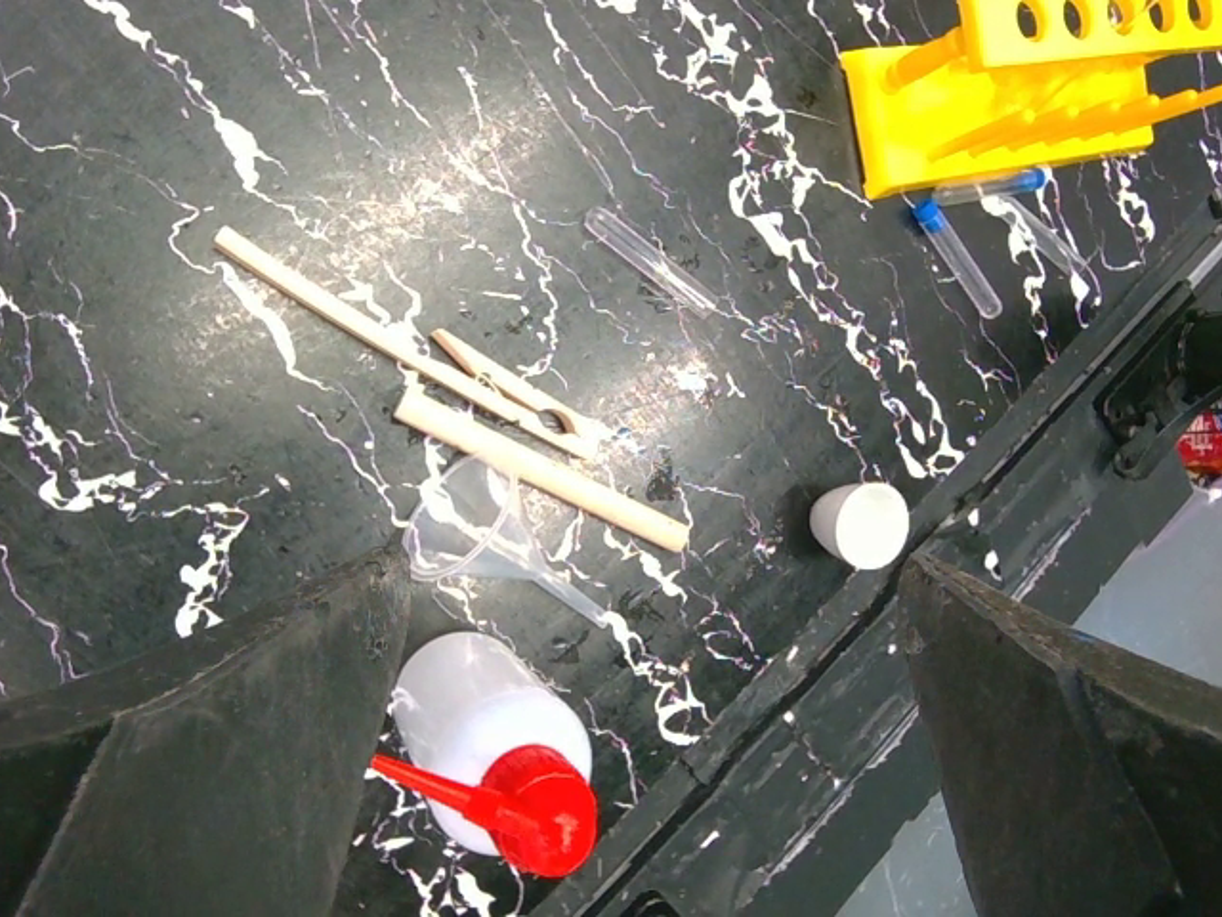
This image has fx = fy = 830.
- What's the actual width across the white cup seen at 860,514? Round it.
- 0.05 metres
- For this image, determine the depth of the white cup seen at 860,514. Round it.
- 0.42 metres
- How far does the camera sit from the yellow holed rack? Round it.
- 0.46 metres
- Distance between the white cup seen at 860,514 and the yellow holed rack seen at 995,100 please
Round it.
- 0.25 metres
